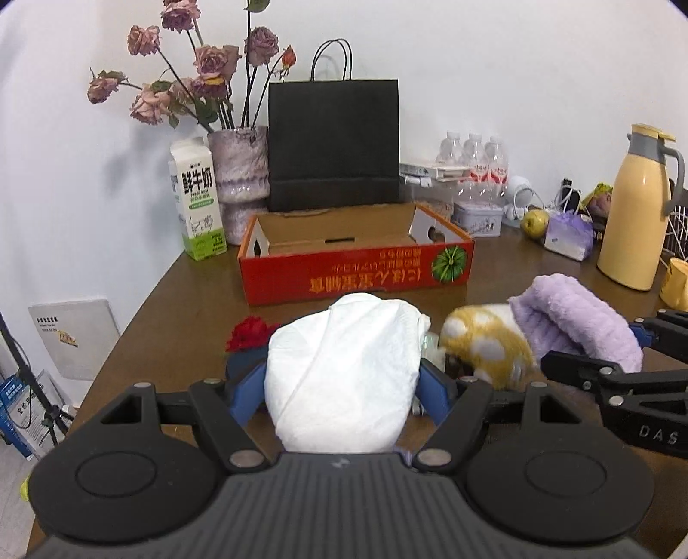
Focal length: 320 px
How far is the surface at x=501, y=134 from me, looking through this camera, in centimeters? 68.4 cm
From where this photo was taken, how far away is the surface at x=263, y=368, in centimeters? 13.6 cm
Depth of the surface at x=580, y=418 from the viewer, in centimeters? 6.5 cm
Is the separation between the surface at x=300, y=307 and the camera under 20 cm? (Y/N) N
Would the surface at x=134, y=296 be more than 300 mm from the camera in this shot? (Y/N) Y
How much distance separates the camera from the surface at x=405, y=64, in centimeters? 59.4 cm
